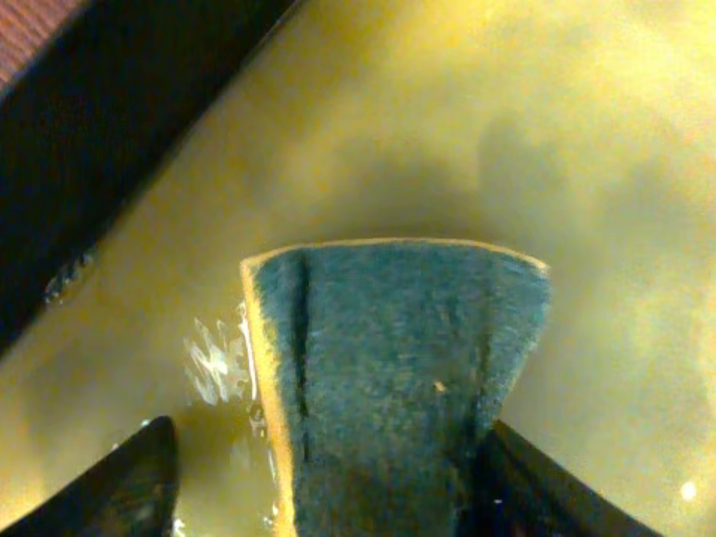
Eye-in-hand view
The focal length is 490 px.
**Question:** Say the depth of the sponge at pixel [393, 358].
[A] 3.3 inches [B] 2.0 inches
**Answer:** [A] 3.3 inches

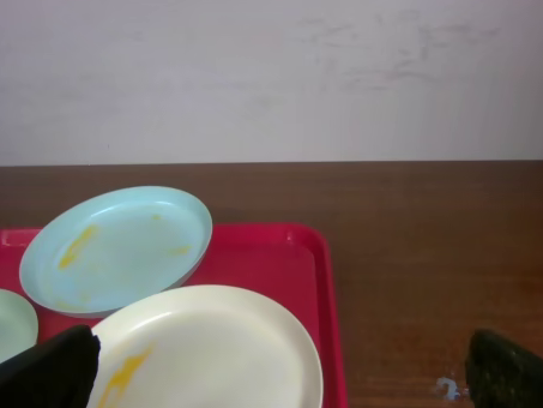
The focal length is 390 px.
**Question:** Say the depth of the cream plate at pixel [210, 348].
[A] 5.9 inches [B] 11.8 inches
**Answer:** [B] 11.8 inches

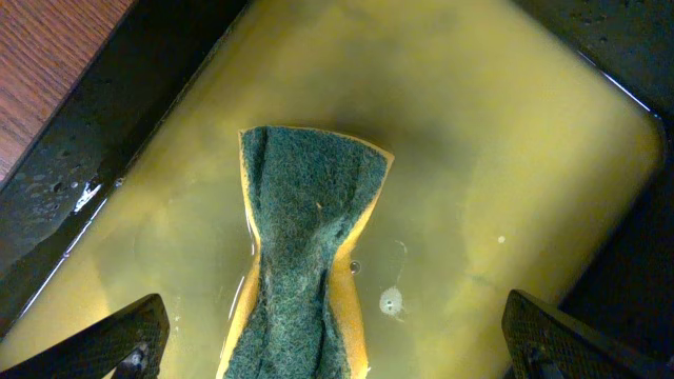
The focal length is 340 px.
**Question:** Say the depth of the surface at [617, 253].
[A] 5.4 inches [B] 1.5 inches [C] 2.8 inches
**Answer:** [A] 5.4 inches

